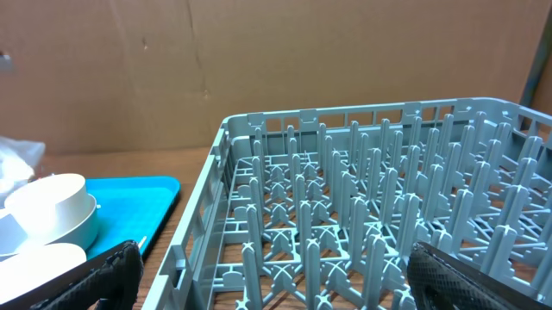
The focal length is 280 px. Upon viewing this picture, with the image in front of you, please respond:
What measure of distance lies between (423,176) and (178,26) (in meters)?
0.501

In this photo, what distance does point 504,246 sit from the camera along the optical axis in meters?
0.246

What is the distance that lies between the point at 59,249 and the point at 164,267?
0.190 meters

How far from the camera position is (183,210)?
428mm

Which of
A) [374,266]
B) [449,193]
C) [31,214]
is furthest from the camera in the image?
[449,193]

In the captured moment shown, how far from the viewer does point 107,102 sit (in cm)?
61.0

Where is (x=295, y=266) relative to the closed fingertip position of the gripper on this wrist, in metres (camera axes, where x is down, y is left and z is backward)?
(0.085, -0.024, -0.203)

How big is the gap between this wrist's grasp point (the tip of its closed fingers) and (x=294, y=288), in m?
0.199

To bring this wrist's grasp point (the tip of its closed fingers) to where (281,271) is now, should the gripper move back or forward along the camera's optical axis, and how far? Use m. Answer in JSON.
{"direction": "forward", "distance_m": 0.179}

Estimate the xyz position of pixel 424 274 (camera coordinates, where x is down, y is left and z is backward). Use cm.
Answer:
(3.7, -4.6, -8.5)

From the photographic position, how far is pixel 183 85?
0.588m

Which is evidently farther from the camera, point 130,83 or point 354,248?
point 130,83

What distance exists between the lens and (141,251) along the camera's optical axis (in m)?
0.340

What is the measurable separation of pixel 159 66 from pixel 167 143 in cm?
17.5

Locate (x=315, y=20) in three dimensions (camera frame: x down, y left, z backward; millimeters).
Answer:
(-253, -79, -526)

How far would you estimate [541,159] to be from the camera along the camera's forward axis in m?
0.406

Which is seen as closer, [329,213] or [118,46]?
[329,213]

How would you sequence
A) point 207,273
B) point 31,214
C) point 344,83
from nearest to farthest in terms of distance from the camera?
point 207,273 < point 31,214 < point 344,83

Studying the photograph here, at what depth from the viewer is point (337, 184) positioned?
37.9 cm

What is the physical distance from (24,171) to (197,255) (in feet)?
0.775

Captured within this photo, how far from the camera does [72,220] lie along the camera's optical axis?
33.0 cm

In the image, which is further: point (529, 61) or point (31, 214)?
point (529, 61)

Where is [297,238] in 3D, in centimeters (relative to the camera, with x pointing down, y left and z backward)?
(10.3, -3.0, -33.7)

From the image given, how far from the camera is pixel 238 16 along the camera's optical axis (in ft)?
1.725

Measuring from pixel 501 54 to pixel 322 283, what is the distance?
0.578m

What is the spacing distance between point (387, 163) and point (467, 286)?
0.441 meters

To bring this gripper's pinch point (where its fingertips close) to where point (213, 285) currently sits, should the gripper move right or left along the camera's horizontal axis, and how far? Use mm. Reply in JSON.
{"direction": "left", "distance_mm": 59}
